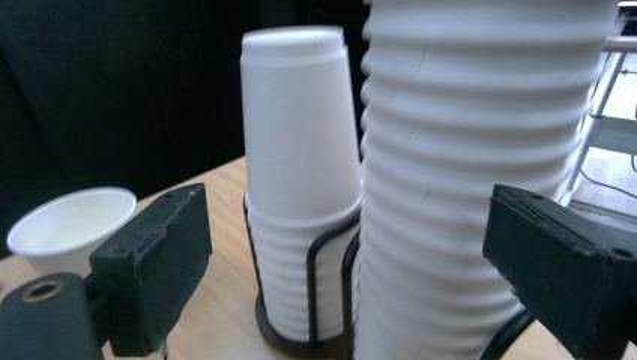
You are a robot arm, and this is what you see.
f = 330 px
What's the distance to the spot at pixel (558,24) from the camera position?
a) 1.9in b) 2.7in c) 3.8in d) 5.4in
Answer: c
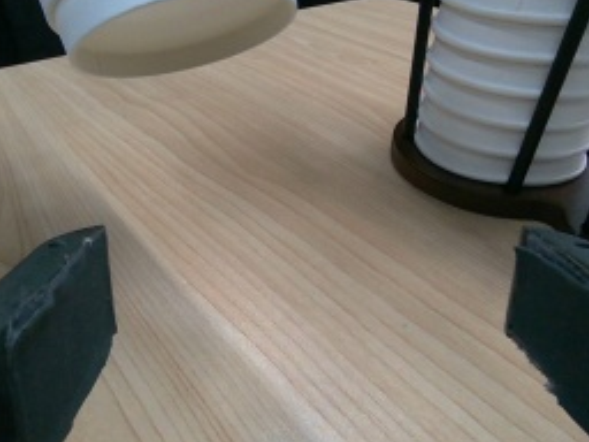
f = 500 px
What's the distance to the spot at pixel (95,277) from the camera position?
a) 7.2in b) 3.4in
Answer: b
